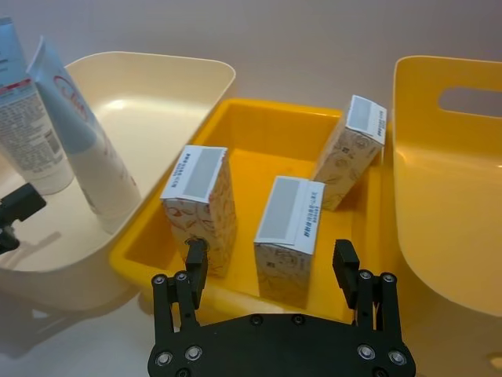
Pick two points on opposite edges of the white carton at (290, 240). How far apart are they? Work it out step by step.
Physical size: about 3.4 cm
Endpoints: (256, 235), (315, 244)
Size in pixels = sqrt((315 - 256)^2 + (244 - 235)^2) = 60 px
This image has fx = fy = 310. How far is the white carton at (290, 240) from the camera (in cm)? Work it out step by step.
Distance = focal length * physical size / size in pixels = 310 * 3.4 / 60 = 17.6 cm
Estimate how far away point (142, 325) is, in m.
0.250
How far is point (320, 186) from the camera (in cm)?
21.1
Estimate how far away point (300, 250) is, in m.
0.174
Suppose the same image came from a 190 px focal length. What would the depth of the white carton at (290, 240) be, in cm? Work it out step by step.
Distance = focal length * physical size / size in pixels = 190 * 3.4 / 60 = 10.8 cm
